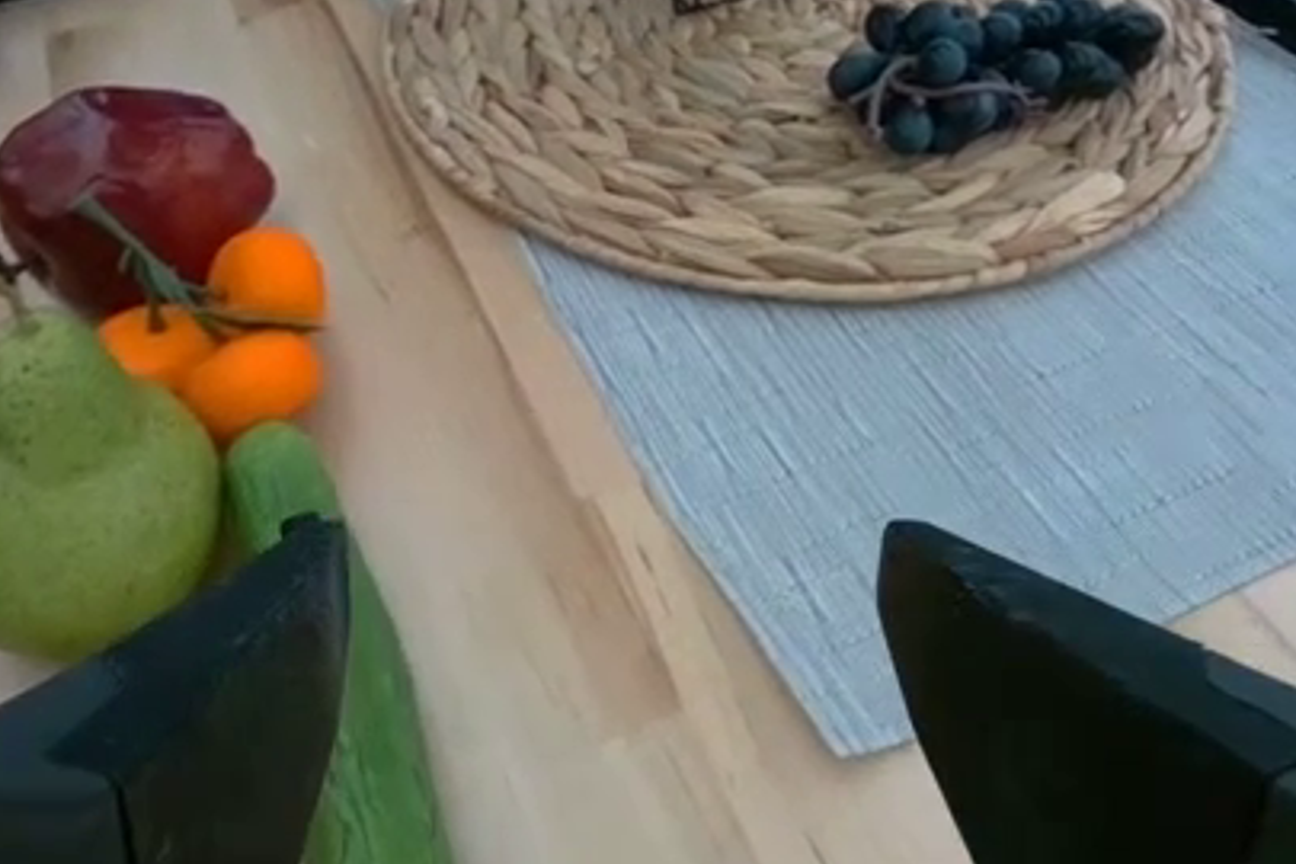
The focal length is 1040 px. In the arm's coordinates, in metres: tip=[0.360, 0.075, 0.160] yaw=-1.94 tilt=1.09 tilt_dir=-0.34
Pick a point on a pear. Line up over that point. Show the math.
Pear: at (68, 491)
Going straight down, the gripper lands: below the picture
Offset right in the picture: about -0.132 m
Offset up in the picture: about 0.088 m
Picture right, in the arm's axes = (cos(yaw), sin(yaw)) = (cos(-1.94), sin(-1.94)) = (-0.361, -0.933)
Picture up, in the arm's axes = (-sin(yaw), cos(yaw)) = (0.933, -0.361)
Move = offset right * picture right + offset up * picture up = -0.132 * (-0.361, -0.933) + 0.088 * (0.933, -0.361) = (0.130, 0.091) m
New position = tip + move = (0.360, 0.075) + (0.130, 0.091) = (0.490, 0.166) m
Distance to move = sqrt(0.130^2 + 0.091^2) = 0.159 m
Lined up before the move (within 0.02 m)? 0.159 >= 0.02, so no
